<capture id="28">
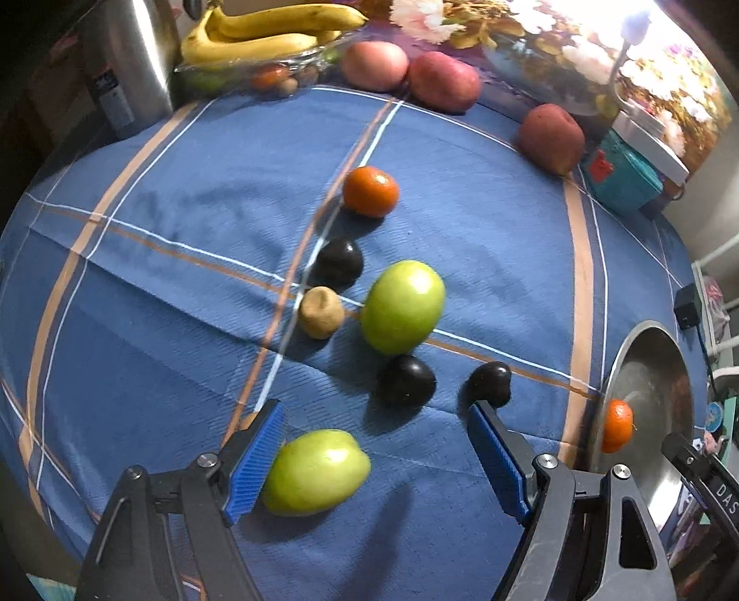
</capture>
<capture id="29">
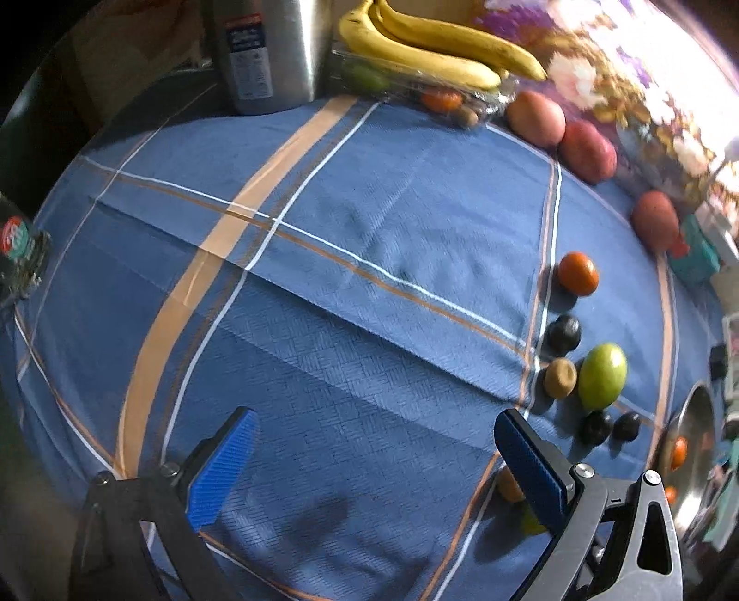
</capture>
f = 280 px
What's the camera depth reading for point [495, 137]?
Approx. 23.1 cm.
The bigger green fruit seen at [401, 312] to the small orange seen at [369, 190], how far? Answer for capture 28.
Approx. 8.0 cm.
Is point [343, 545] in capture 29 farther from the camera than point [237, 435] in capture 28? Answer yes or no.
Yes.
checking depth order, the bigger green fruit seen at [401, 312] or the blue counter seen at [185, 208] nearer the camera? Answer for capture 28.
The bigger green fruit.
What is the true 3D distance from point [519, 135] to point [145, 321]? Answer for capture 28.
Approx. 37.4 cm.
